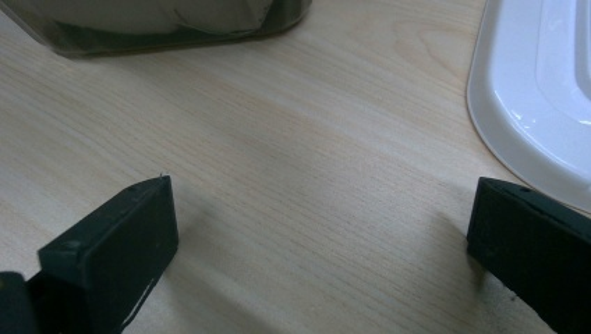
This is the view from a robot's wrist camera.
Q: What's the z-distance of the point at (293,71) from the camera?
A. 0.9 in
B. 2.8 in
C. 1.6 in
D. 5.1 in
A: D
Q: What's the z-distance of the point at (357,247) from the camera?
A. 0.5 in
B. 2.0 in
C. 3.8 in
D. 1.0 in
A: C
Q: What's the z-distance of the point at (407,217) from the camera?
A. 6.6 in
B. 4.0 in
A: B
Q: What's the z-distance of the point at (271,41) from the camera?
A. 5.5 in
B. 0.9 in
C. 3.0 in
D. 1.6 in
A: A
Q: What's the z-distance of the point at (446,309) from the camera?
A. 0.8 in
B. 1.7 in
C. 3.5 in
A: C
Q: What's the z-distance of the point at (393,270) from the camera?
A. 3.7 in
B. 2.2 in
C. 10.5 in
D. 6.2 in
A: A
